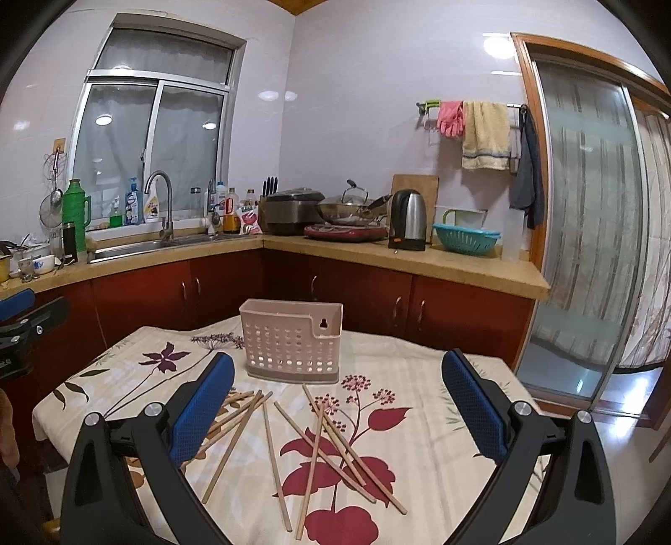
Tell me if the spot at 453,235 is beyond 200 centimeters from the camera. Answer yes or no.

No

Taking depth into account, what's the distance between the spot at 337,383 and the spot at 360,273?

45.7 centimeters

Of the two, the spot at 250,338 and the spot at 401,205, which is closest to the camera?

The spot at 250,338

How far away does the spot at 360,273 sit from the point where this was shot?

86.4 centimeters

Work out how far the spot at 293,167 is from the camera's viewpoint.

170.9 centimeters

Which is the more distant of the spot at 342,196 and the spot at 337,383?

The spot at 342,196

